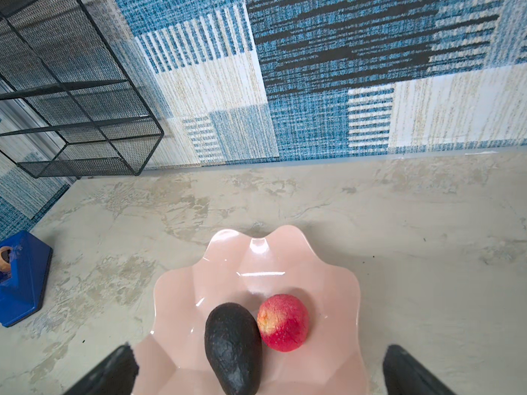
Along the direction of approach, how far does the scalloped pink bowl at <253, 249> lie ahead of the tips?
24.0cm.
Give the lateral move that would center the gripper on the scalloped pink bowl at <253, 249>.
Left 1.1cm.
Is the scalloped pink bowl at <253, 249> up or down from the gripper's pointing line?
Down.
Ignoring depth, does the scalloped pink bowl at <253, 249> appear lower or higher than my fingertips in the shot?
Higher.
